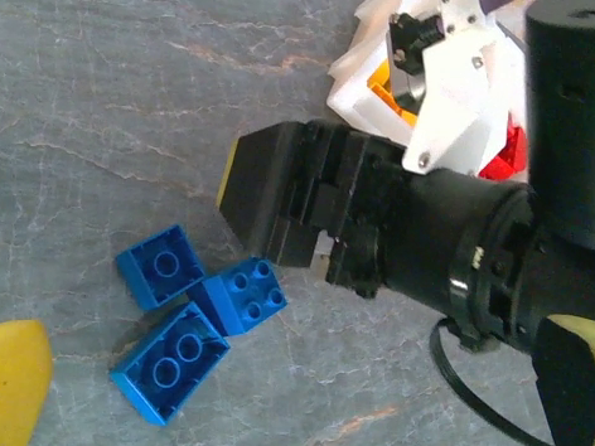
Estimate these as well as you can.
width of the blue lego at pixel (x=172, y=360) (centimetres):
3.4
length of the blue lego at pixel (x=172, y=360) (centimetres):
5.0
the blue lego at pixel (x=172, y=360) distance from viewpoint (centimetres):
23.3
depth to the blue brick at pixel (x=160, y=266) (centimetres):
25.3
